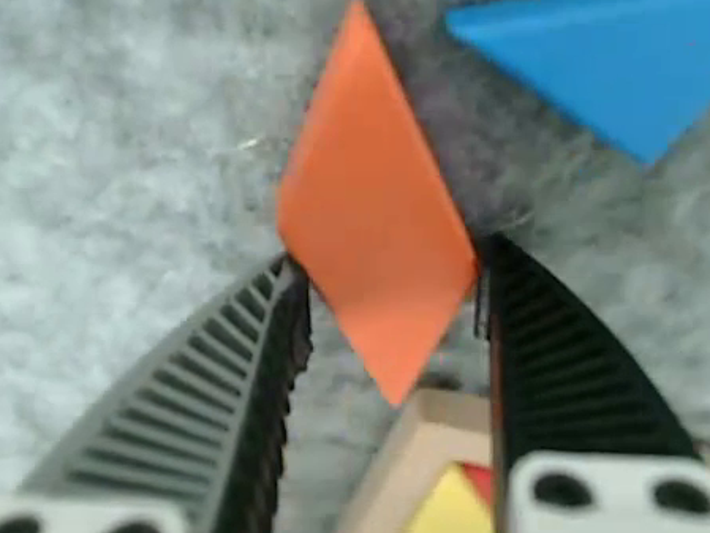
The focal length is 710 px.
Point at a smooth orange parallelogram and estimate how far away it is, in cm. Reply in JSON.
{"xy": [369, 219], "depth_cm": 10.8}
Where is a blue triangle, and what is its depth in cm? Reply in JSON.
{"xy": [636, 56], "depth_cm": 9.1}
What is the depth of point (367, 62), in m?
0.093
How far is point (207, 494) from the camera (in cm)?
7.6
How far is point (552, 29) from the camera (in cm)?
8.9
